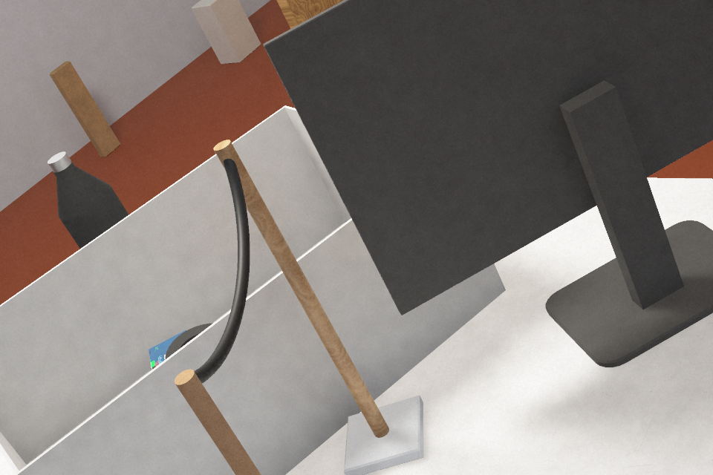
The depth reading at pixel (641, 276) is 125 cm.
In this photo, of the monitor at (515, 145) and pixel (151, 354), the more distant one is pixel (151, 354).
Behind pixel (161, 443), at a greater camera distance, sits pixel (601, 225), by 24 cm.
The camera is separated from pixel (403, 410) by 130 cm.
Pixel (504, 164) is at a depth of 118 cm.
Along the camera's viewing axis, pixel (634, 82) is 118 cm out.
